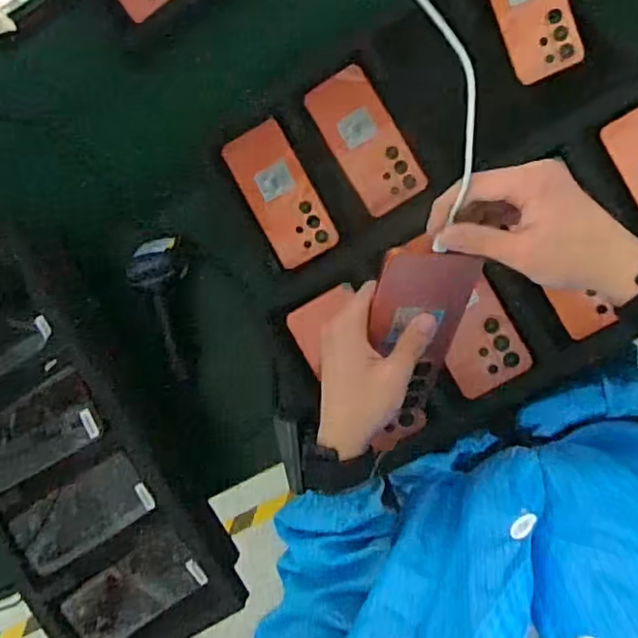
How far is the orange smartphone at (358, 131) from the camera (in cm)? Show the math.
Edges: (328, 78), (404, 202)
Physical size across the view ≈ 18.0 cm
Apparent size = √((404 - 328)² + (202 - 78)²) = 145 px
Focal length ≈ 620 px
Distance from the camera = focal length · physical size / apparent size = 620 · 18.0 / 145 = 77.0 cm
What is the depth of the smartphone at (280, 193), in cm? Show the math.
Edges: (245, 132), (314, 257)
Physical size across the view ≈ 17.9 cm
Apparent size = √((314 - 245)² + (257 - 132)²) = 143 px
Distance from the camera = focal length · physical size / apparent size = 620 · 17.9 / 143 = 77.6 cm
